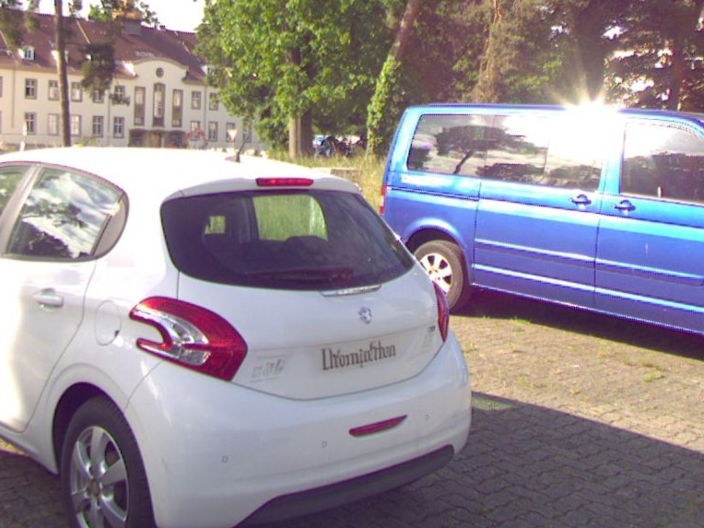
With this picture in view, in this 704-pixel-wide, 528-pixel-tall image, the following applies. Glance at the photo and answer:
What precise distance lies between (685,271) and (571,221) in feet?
3.22

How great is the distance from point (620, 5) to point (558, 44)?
20.6m

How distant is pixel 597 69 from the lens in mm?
44850

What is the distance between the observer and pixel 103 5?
159ft

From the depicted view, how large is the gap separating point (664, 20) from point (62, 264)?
4821cm

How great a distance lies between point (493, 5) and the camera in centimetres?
3561

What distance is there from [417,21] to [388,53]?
1.86 m

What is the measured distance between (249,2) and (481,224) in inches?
1299

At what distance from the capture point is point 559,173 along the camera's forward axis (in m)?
7.95

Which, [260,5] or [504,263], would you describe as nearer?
[504,263]

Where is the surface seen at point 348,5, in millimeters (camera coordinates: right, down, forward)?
(-153, -11222, 40721)

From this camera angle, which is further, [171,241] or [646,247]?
[646,247]

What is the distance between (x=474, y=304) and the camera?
9231 millimetres

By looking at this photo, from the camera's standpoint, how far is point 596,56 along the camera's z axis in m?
45.0

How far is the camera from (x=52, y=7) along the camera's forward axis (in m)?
46.5

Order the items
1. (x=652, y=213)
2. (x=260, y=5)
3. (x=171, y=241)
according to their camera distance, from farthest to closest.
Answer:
(x=260, y=5), (x=652, y=213), (x=171, y=241)

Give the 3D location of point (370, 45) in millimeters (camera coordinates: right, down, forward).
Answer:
(796, -9056, 39019)

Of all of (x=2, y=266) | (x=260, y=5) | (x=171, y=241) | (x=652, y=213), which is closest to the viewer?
(x=171, y=241)

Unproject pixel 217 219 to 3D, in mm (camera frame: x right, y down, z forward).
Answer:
(-516, -162, 3439)

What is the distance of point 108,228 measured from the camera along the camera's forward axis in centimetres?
345

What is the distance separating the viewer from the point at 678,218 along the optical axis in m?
7.32

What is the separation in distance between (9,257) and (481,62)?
34.9 metres
